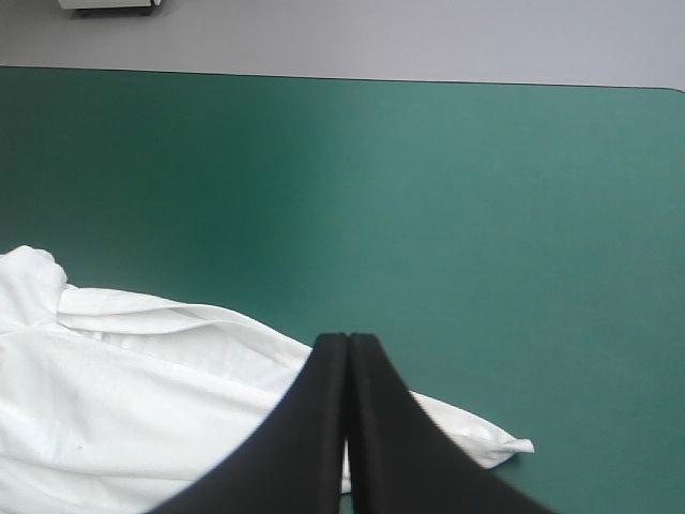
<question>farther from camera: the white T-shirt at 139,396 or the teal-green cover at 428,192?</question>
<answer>The teal-green cover</answer>
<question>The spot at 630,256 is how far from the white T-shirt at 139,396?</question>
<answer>Roughly 45.7 cm</answer>
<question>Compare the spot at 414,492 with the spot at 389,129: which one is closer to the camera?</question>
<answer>The spot at 414,492</answer>
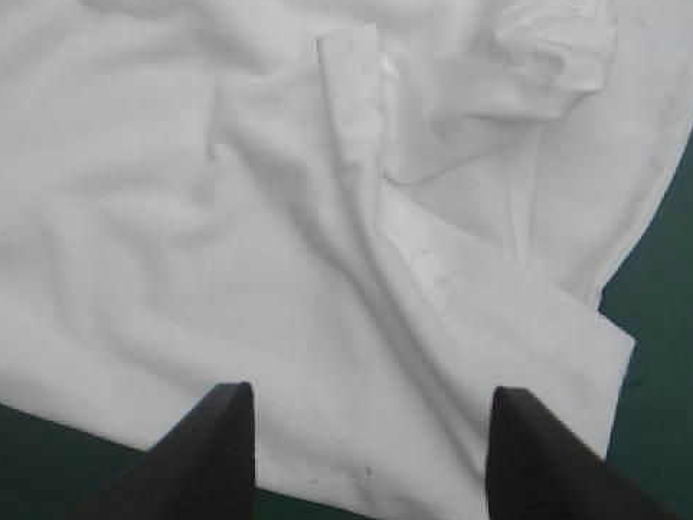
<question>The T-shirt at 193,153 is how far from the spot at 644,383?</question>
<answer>Roughly 21.2 cm</answer>
